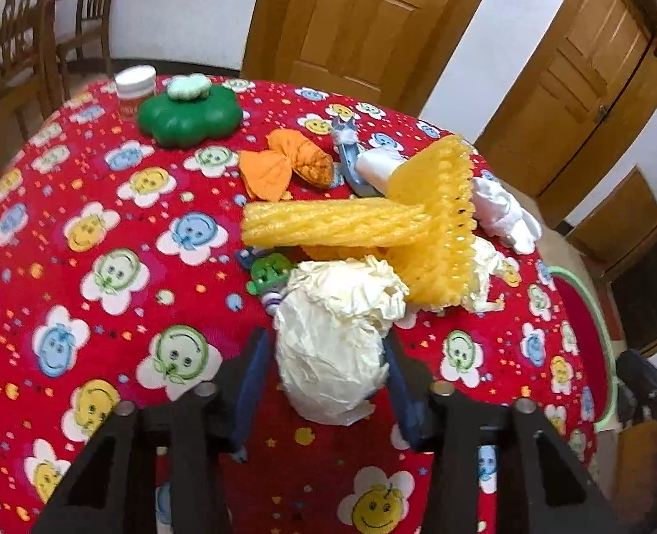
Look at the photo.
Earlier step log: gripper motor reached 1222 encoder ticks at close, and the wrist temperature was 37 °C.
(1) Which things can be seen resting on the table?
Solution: Crumpled white ball, yellow textured foam, orange bow-shaped item, green pumpkin-like object, white-lidded jar, small toys, crumpled white pieces
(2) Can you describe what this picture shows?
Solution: A two-jawed gripper reaches toward a crumpled white ball on a table with a red smiley-flower cloth, with yellow foam and other colourful items around it and wooden doors behind.
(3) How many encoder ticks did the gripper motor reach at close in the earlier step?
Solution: The gripper motor reached 1222 encoder ticks at close.
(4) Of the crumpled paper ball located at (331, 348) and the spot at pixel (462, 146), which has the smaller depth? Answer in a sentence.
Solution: The nearer one is the crumpled paper ball located at (331, 348).
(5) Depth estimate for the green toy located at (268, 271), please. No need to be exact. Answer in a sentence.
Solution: The camera is 5 inches from the green toy located at (268, 271).
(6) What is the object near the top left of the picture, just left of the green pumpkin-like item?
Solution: A small jar with a white lid
